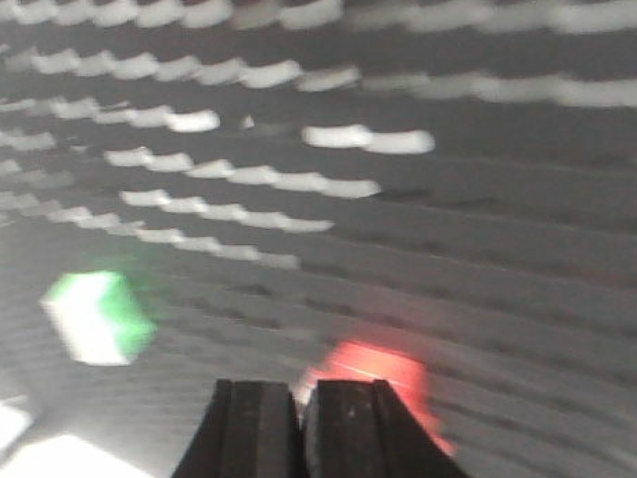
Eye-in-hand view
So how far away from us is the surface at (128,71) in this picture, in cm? around 21.8cm
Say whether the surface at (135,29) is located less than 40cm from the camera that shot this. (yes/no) yes
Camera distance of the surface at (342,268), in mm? around 214mm
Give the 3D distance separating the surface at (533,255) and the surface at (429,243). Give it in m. around 0.028m
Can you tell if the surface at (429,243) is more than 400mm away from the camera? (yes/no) no
